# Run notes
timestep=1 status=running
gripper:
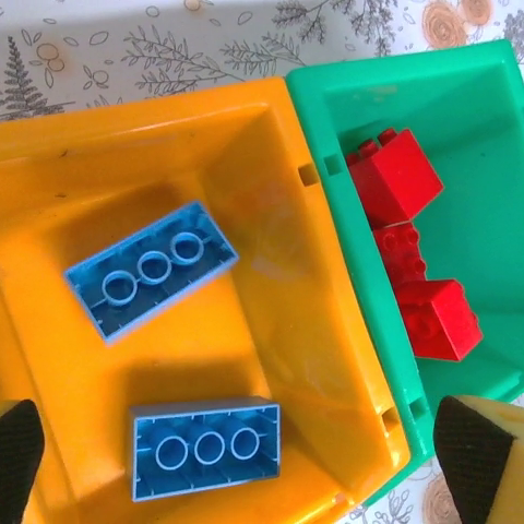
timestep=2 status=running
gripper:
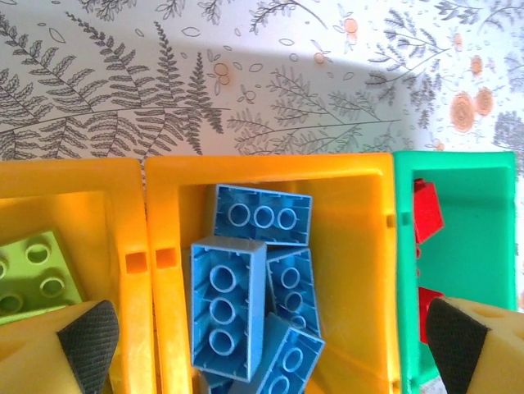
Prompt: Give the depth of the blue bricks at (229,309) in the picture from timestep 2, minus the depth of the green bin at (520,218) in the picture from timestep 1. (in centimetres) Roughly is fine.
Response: -4 cm

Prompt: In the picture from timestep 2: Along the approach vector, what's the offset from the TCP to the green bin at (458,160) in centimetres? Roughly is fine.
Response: About 11 cm

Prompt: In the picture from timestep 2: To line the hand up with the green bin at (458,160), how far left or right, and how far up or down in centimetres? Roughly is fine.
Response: Right 11 cm, then up 1 cm

